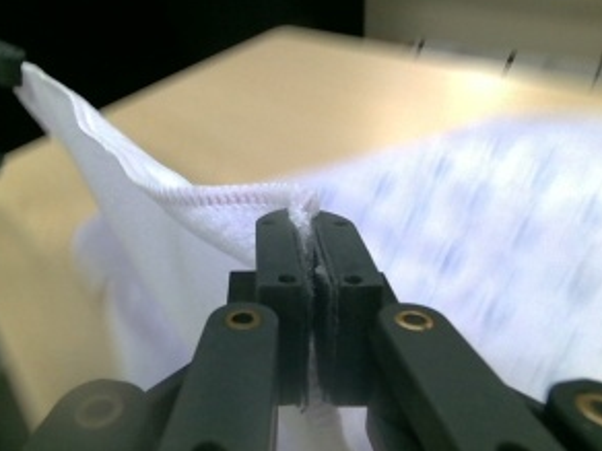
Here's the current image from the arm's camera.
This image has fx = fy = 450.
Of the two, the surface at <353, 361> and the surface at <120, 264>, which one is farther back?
The surface at <120, 264>

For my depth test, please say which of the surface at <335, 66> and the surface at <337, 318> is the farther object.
The surface at <335, 66>

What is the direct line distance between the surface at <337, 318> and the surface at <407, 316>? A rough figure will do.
About 13 mm

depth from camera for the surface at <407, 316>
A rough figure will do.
About 74 mm

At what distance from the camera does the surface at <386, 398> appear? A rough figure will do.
About 75 mm

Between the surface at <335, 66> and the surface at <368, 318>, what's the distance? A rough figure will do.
About 621 mm

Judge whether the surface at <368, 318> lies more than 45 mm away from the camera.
Yes

